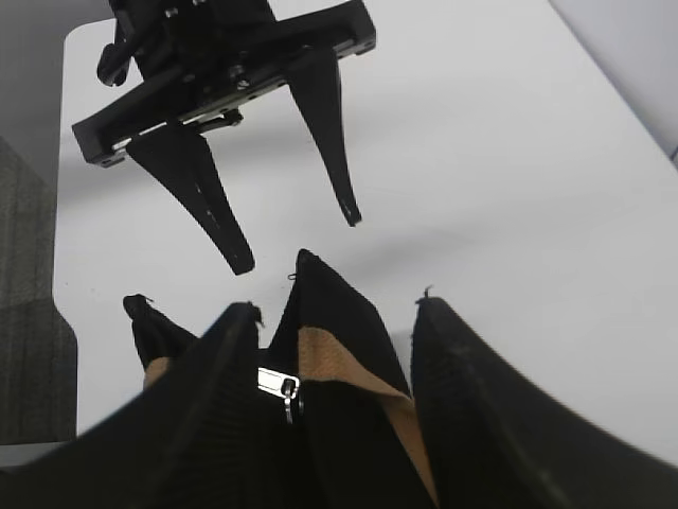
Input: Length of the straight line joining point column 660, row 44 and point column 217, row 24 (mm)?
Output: 468
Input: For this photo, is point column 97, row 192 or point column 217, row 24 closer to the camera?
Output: point column 217, row 24
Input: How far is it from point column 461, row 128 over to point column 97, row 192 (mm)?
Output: 387
